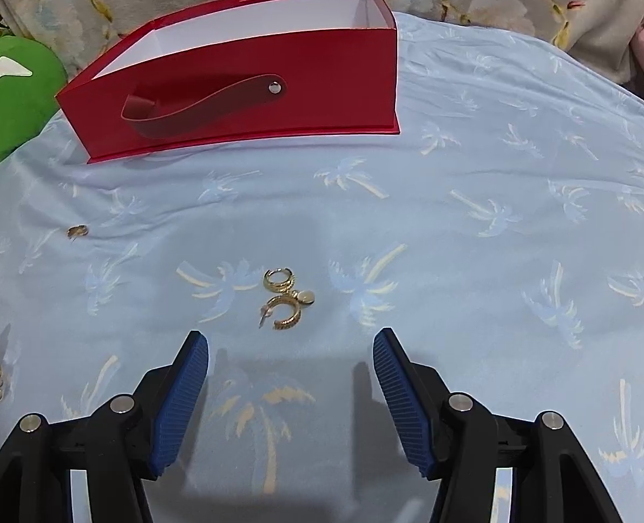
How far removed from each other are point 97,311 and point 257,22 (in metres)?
0.42

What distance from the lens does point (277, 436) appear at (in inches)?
4.70

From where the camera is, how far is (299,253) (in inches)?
7.18

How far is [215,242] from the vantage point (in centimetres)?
19.2

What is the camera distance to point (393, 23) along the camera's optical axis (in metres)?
0.20

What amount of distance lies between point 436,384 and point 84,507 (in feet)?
0.51

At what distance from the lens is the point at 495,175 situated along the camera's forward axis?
220 mm

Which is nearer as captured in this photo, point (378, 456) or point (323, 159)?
point (378, 456)

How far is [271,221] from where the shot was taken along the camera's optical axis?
0.20 meters

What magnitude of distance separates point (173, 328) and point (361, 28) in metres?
0.22

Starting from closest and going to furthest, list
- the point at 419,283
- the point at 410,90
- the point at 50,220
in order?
the point at 419,283 < the point at 50,220 < the point at 410,90

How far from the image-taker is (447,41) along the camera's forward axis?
365mm

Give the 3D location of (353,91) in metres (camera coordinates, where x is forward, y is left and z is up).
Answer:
(0.236, -0.026, 0.131)

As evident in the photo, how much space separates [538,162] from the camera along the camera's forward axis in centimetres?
23.3

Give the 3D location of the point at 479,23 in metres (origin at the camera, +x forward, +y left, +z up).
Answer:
(0.411, -0.276, 0.391)

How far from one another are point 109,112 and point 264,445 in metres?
0.30

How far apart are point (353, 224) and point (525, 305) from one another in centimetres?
10.7

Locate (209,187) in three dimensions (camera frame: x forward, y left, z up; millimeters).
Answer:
(230, 81, 54)

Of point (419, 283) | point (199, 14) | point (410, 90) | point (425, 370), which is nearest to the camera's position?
point (425, 370)

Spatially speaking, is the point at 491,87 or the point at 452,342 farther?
the point at 491,87

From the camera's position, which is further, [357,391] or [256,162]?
[256,162]

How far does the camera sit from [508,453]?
65 mm

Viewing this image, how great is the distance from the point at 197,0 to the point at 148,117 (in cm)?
33.9
